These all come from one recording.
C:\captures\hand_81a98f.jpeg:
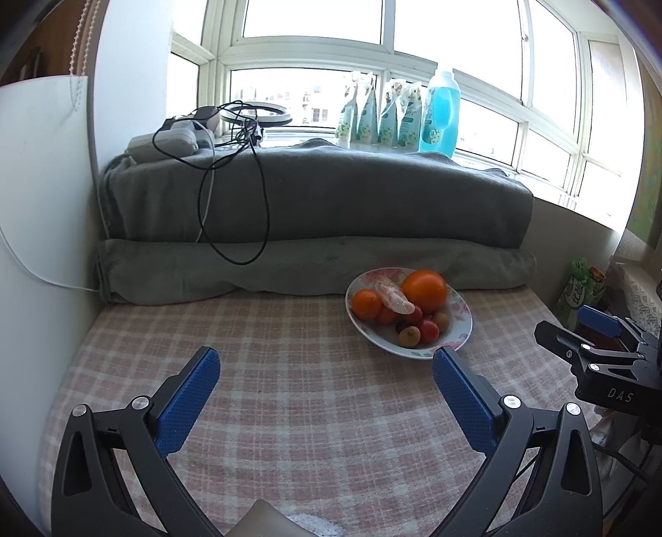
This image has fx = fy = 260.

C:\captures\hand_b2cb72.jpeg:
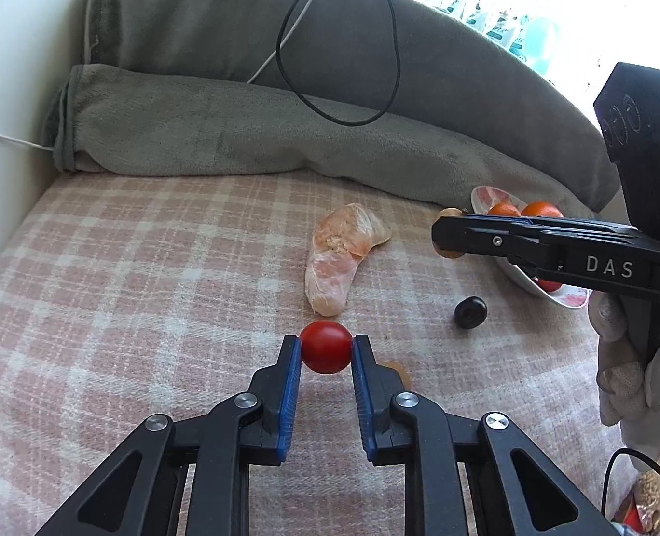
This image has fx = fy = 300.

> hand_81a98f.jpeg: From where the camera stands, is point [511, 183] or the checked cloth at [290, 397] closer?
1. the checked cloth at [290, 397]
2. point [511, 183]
1. the checked cloth at [290, 397]
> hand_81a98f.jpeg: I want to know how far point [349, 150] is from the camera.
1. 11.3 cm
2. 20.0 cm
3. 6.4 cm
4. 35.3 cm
4. 35.3 cm
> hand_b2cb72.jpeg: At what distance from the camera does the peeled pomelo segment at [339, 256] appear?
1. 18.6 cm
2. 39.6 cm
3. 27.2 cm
1. 18.6 cm
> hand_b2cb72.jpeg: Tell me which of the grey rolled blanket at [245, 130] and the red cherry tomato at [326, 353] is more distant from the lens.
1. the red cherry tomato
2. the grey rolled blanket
2. the grey rolled blanket
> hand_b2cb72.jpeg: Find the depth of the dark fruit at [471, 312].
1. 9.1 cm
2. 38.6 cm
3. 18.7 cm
3. 18.7 cm
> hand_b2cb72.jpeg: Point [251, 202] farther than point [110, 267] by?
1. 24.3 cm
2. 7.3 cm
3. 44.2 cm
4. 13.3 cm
2. 7.3 cm
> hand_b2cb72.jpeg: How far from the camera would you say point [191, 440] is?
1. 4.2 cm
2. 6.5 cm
2. 6.5 cm
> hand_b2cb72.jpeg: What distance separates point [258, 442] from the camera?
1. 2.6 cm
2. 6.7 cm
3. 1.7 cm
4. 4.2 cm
2. 6.7 cm
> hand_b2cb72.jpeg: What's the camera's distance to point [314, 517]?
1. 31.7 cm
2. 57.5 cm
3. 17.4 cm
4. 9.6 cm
4. 9.6 cm
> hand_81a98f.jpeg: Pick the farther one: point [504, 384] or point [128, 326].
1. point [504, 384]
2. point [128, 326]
2. point [128, 326]
